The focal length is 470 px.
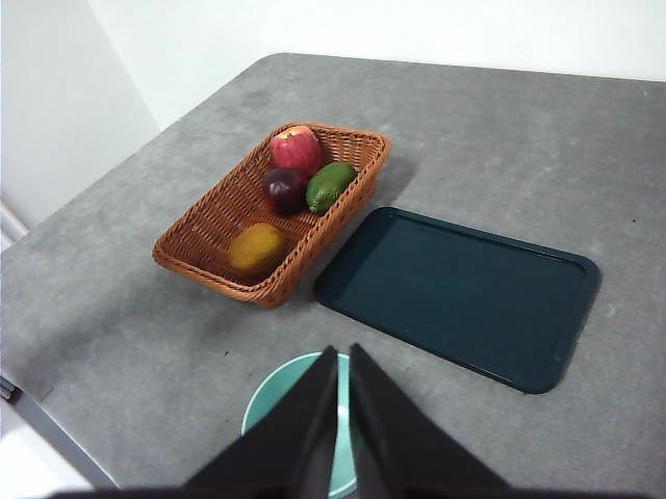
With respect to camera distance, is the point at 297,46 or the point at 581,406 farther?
the point at 297,46

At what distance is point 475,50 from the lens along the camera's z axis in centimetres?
80.4

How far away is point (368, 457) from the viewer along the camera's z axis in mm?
91

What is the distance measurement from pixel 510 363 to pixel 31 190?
141.8 cm

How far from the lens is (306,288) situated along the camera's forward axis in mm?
545

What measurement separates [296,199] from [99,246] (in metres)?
0.314

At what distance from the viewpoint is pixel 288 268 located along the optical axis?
0.495 metres

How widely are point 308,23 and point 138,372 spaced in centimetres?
74.9

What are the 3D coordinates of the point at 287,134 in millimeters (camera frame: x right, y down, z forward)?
(-73, -154, 634)

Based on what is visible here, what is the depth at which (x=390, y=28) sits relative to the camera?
862mm

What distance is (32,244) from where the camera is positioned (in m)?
0.729

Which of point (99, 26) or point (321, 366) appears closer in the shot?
point (321, 366)

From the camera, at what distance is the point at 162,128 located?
4.957 ft

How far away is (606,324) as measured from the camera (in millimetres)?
435

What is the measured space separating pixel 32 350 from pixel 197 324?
0.700 ft

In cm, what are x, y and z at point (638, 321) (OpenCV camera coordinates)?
(27.1, 6.8, 43.1)

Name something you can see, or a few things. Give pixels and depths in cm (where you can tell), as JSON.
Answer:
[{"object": "plate", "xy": [458, 294], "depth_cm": 48.9}, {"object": "bowl", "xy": [261, 411]}, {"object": "yellow-brown fruit", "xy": [257, 248], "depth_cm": 54.0}, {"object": "red apple", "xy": [297, 149], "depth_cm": 62.4}, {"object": "wicker basket", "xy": [209, 234], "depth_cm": 61.1}, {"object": "dark red-purple fruit", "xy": [283, 189], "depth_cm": 59.1}]
